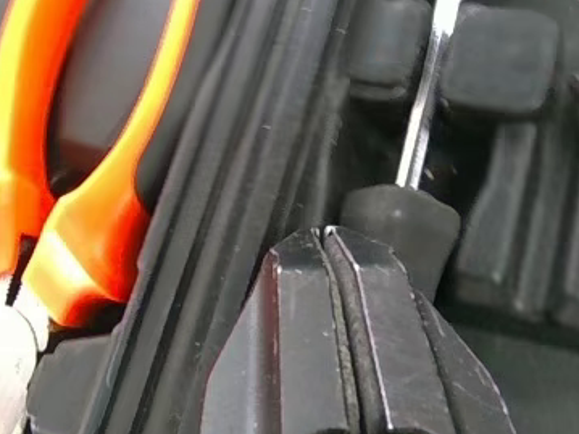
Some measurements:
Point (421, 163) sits 113 mm from the camera.
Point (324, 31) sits 111 mm from the camera.
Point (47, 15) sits 129 mm from the camera.
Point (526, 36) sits 106 mm from the camera.
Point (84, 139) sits 126 mm from the camera.
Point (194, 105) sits 112 mm from the camera.
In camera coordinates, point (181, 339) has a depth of 99 mm.
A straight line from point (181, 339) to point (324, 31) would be 58 mm long.
